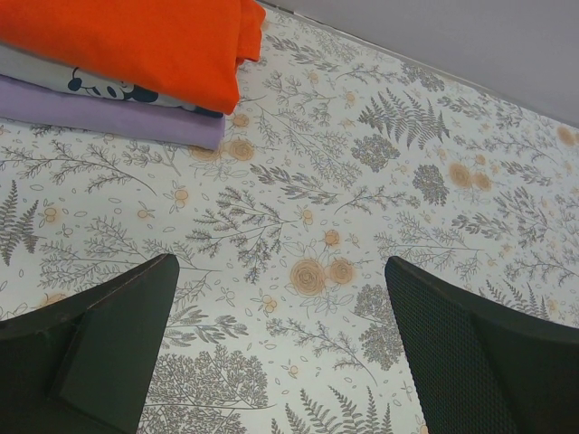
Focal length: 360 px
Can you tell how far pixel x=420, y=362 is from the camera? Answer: 4.4 inches
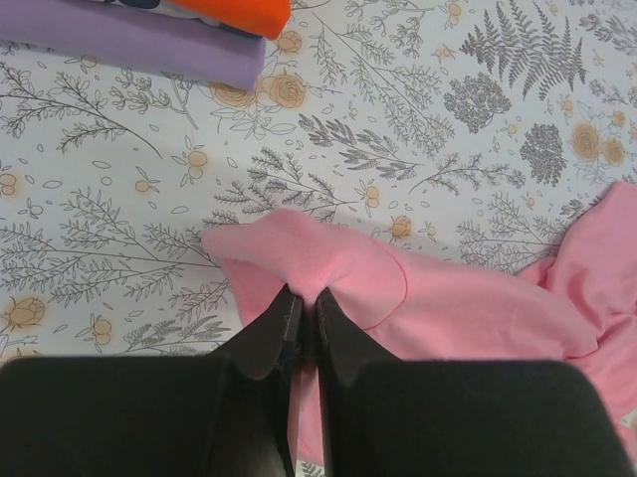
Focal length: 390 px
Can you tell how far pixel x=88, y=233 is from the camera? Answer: 10.0 inches
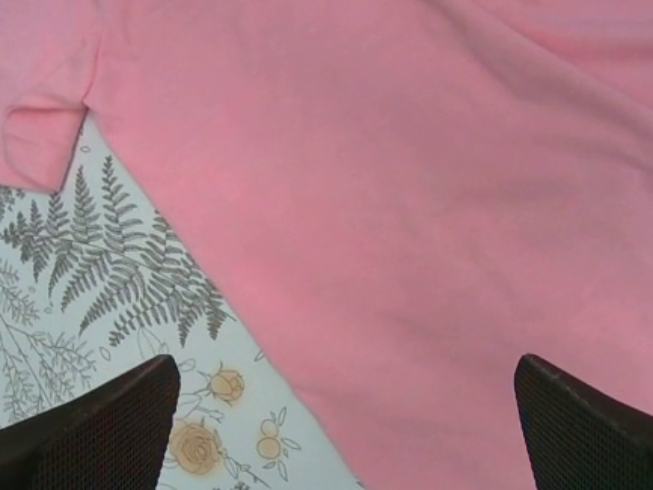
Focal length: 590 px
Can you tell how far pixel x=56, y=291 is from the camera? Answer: 13.6 inches
